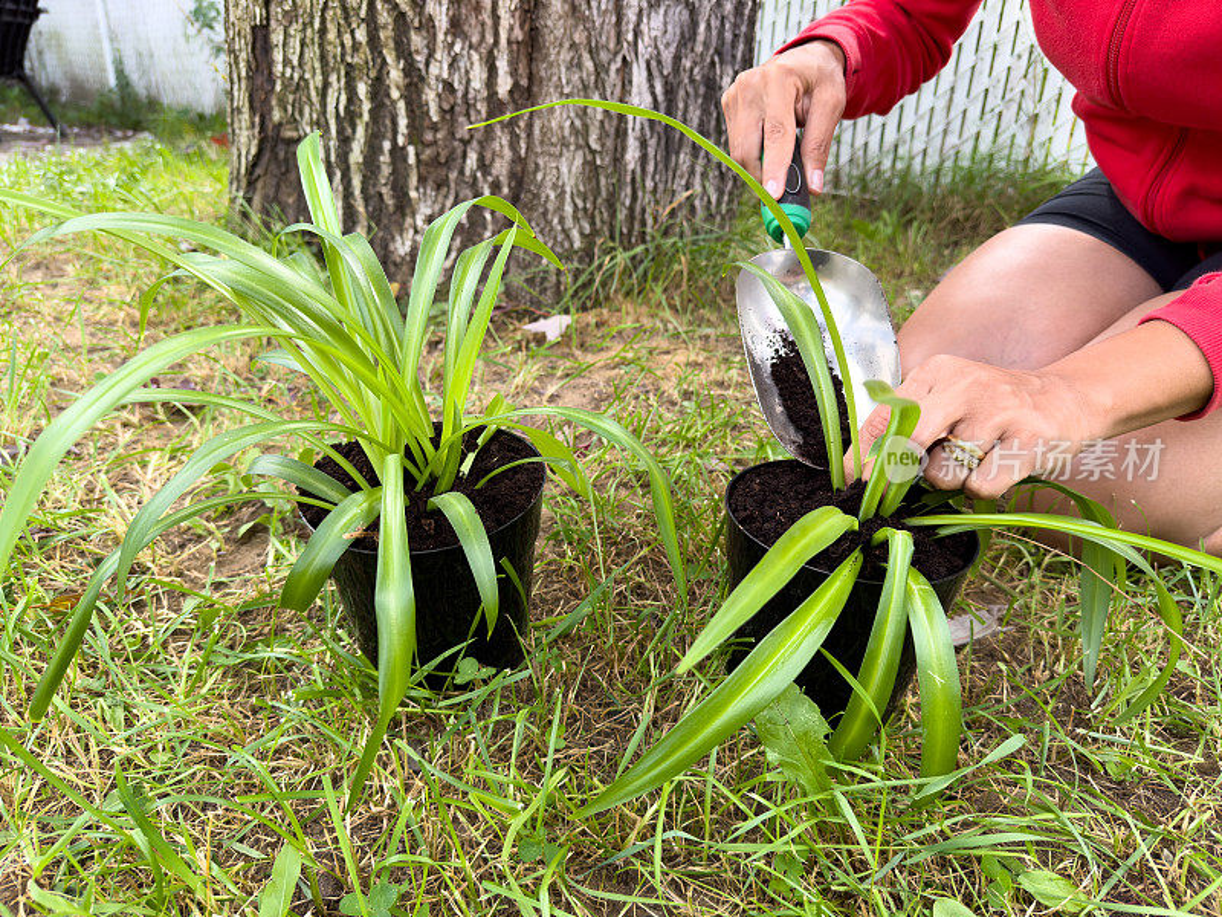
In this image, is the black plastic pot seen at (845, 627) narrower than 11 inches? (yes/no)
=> yes
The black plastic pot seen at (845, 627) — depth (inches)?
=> about 23.2 inches
